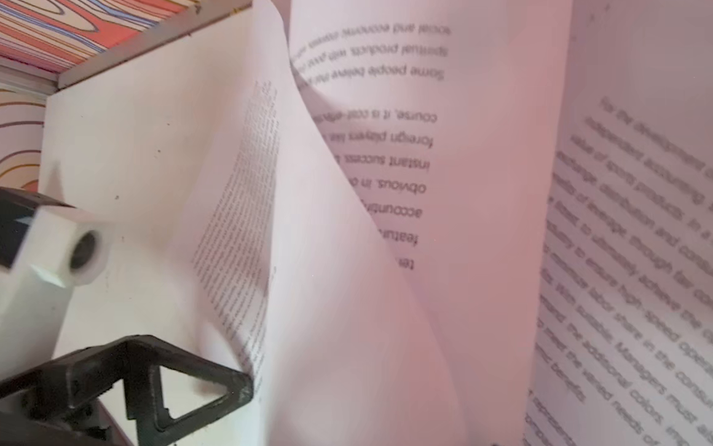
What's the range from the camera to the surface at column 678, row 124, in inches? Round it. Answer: 5
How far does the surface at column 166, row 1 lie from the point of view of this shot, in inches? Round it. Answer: 15
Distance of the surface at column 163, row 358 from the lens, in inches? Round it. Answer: 10
